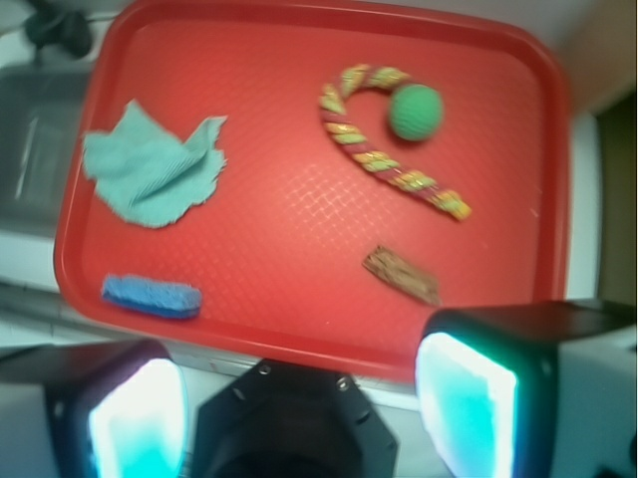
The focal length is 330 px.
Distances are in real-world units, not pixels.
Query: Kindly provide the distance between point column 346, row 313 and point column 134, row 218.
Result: 7.4 inches
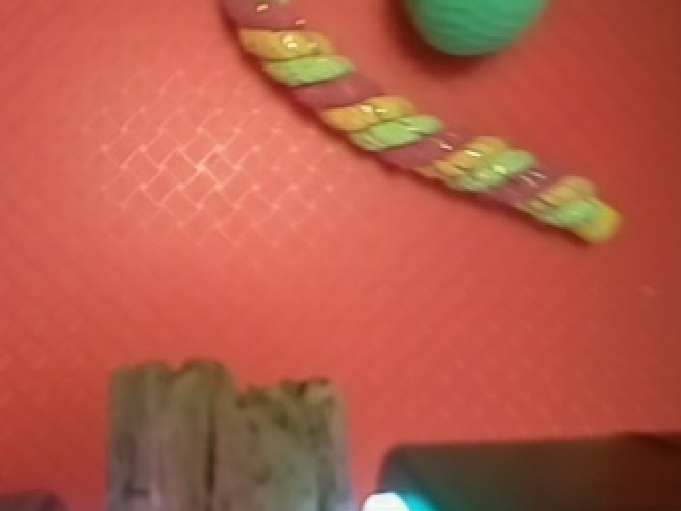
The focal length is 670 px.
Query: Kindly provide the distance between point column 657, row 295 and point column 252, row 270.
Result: 5.4 inches
